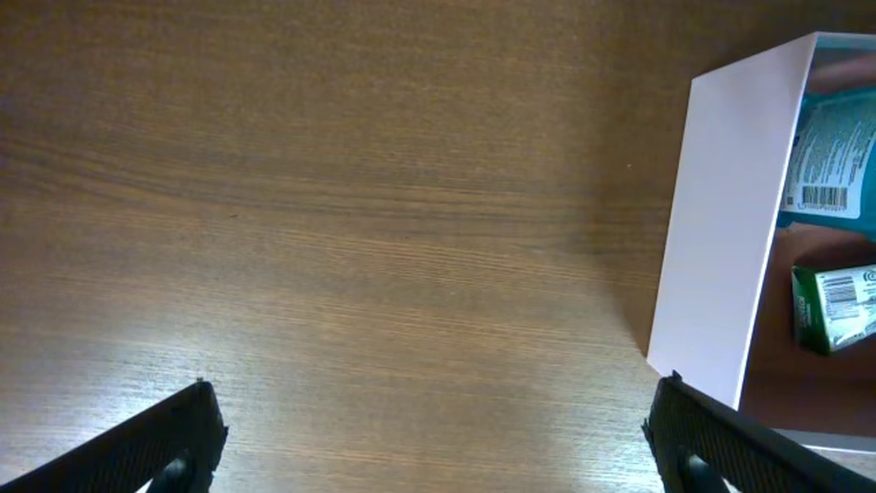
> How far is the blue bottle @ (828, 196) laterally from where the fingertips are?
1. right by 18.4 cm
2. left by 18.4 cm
1
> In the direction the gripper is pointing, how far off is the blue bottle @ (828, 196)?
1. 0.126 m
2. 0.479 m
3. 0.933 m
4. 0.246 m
1
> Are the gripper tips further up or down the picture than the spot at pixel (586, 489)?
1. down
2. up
2
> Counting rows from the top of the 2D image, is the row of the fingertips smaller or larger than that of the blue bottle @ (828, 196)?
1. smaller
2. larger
2
